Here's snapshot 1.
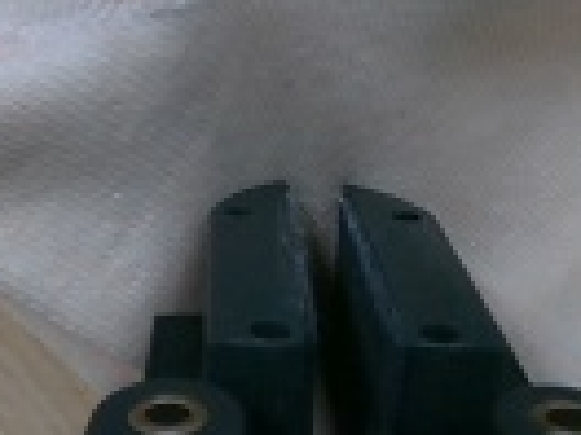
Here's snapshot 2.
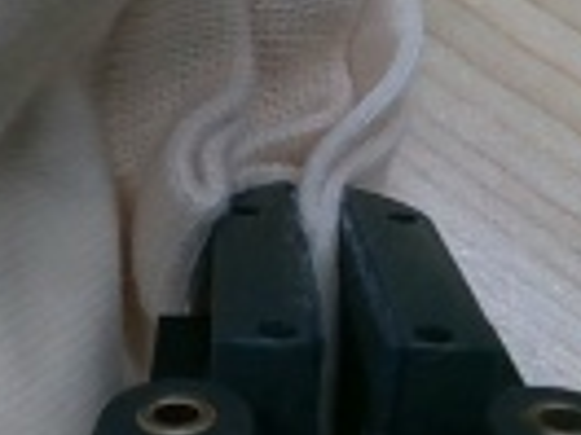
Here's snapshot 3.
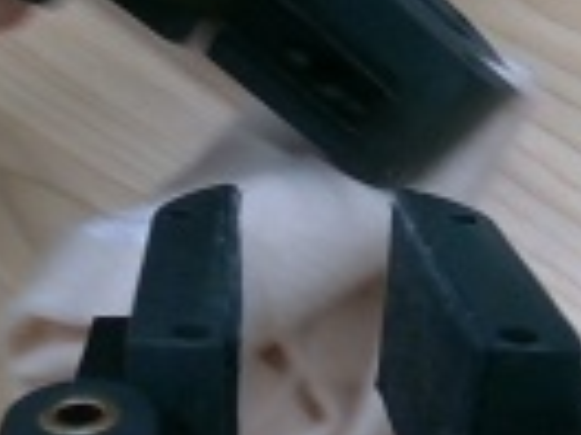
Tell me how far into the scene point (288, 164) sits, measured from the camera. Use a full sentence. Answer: Point (288, 164) appears at a camera distance of 14.0 cm.
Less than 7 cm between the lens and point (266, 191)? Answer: No
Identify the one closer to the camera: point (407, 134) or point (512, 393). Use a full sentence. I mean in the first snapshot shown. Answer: Looking at point (407, 134) and point (512, 393), the camera sits closer to point (512, 393).
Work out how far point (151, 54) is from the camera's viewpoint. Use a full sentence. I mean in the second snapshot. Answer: The camera is separated from point (151, 54) by 10.0 cm.
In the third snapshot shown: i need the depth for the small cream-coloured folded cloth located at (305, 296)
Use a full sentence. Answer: The small cream-coloured folded cloth located at (305, 296) lies at roughly 13.0 cm from the camera.
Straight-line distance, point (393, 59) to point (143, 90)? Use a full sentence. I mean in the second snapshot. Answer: In the real scene, point (393, 59) and point (143, 90) are separated by 2.9 cm, point to point.
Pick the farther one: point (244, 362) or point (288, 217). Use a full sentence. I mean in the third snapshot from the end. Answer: Of point (244, 362) and point (288, 217), the more distant from the viewpoint is point (288, 217).
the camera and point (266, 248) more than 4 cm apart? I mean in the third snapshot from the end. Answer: Yes
